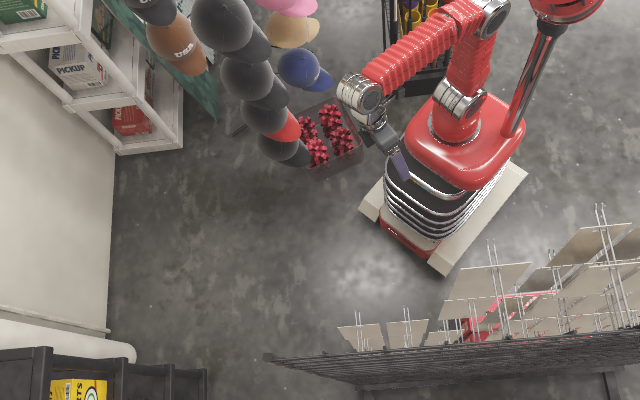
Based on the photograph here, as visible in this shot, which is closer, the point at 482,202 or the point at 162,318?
the point at 482,202

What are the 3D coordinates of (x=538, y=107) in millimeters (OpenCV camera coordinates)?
(1075, -455, 2788)

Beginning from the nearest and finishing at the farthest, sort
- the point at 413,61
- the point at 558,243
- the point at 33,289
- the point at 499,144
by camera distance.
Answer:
the point at 413,61 < the point at 499,144 < the point at 33,289 < the point at 558,243

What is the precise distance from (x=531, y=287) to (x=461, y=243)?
1404mm

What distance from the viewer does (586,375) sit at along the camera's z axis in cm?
237.1

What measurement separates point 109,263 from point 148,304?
30.5cm

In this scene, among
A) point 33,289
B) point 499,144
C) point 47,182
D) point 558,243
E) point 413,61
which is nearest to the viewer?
point 413,61

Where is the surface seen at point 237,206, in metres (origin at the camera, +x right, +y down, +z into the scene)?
(-0.411, 0.032, 2.825)

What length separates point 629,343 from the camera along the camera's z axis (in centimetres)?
88.3

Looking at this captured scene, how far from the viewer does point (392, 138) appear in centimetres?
127.6

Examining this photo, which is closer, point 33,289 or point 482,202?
point 33,289

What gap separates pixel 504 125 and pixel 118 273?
6.414 ft

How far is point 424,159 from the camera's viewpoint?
1.92 m

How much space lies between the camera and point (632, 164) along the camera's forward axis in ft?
8.65

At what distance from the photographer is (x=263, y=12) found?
125.53 inches

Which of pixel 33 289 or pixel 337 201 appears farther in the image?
pixel 337 201

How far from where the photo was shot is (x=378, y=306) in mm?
2575

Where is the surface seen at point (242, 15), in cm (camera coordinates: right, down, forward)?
(-21.4, -51.1, 156.8)

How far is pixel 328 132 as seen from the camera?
2859mm

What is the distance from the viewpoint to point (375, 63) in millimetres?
1233

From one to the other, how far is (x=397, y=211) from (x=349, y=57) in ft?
3.48

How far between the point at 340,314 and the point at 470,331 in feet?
2.80

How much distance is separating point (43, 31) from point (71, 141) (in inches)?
26.35
